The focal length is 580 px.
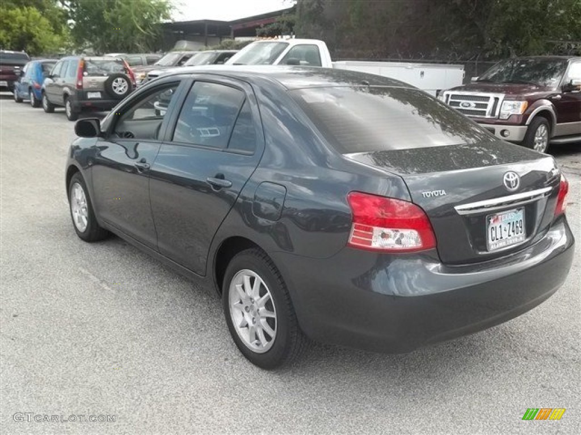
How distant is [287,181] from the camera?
3.02 meters

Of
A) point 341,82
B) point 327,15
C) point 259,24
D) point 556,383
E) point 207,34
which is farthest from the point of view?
point 207,34

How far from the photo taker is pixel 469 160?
3094 mm

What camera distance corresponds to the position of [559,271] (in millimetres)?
3303

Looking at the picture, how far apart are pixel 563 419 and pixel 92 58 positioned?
15.8 m

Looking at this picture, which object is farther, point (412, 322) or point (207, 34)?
point (207, 34)

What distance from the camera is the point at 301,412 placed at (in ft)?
9.65

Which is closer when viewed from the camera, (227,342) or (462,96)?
(227,342)

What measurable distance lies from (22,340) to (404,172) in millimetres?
2579

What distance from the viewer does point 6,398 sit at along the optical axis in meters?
3.01

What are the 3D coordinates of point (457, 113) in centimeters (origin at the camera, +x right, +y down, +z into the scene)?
(118, -73, 405)

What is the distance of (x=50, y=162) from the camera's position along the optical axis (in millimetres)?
9805

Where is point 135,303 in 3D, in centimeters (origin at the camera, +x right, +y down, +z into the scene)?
(-112, 63, 418)

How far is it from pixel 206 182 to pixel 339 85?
42.3 inches

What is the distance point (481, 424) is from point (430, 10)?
20073 millimetres

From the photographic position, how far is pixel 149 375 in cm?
325

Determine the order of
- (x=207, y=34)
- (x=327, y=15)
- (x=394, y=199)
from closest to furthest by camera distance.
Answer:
(x=394, y=199) → (x=327, y=15) → (x=207, y=34)

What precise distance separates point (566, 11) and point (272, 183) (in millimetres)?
15674

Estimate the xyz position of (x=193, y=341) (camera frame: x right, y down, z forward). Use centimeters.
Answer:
(-61, 79, 364)

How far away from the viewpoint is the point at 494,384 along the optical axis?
320 cm

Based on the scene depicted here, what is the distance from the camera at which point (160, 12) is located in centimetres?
4241

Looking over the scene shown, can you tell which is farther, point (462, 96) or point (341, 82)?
point (462, 96)

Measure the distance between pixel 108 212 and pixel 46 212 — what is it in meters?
2.13
